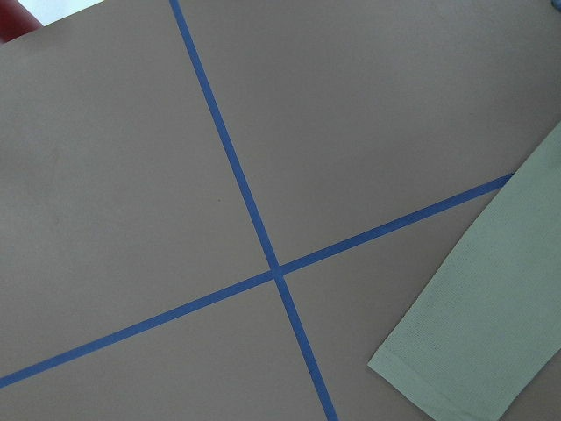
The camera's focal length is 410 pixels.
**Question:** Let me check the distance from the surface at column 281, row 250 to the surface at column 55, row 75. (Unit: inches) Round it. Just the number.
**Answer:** 14

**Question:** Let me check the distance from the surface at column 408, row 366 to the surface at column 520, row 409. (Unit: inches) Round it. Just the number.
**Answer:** 4

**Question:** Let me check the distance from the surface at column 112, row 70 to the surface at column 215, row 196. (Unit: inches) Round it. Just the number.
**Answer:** 8

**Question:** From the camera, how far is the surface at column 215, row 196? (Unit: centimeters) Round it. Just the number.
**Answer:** 45

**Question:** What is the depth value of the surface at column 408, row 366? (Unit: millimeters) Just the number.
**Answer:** 394

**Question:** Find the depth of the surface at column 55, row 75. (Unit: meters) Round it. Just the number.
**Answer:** 0.50

